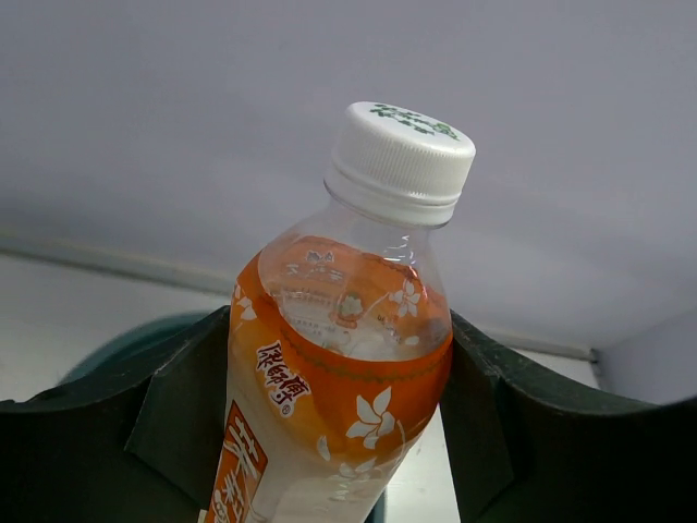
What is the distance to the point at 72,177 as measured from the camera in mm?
455

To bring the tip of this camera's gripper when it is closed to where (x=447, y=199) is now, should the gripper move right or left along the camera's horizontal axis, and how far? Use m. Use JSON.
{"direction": "right", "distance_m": 0.029}

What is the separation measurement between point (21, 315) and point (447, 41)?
52.9 centimetres

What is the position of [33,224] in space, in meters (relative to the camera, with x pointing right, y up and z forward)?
(-0.385, 0.052, 0.510)

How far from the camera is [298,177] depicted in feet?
1.562

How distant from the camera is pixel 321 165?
465 millimetres

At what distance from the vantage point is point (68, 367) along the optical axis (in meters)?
0.469

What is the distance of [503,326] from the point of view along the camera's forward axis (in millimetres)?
812

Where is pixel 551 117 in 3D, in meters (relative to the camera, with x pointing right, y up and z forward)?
(0.203, 0.153, 0.429)

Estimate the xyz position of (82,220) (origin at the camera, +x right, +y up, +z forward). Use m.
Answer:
(-0.326, 0.057, 0.510)

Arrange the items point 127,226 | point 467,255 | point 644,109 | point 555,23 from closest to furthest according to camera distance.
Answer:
1. point 555,23
2. point 644,109
3. point 127,226
4. point 467,255

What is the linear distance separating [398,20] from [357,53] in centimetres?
4.2

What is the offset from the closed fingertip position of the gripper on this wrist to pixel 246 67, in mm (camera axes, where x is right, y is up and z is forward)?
(-85, 190, 218)

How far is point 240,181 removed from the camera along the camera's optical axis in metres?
0.476

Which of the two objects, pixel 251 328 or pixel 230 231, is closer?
pixel 251 328

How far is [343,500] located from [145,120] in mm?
404

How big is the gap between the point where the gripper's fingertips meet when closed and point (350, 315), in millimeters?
49

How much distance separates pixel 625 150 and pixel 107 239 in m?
0.629

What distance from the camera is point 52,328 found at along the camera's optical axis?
48.3 centimetres

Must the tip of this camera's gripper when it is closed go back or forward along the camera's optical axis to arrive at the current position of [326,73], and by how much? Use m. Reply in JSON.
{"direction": "forward", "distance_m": 0.228}

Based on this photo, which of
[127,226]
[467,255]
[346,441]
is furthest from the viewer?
[467,255]

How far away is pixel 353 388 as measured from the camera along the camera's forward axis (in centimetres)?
9.4

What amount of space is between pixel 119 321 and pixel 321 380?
51.0 centimetres

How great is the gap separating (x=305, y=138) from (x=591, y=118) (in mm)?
295

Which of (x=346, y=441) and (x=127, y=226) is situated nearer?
(x=346, y=441)

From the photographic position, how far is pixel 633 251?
63.1 cm

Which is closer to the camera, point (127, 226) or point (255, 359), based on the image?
point (255, 359)
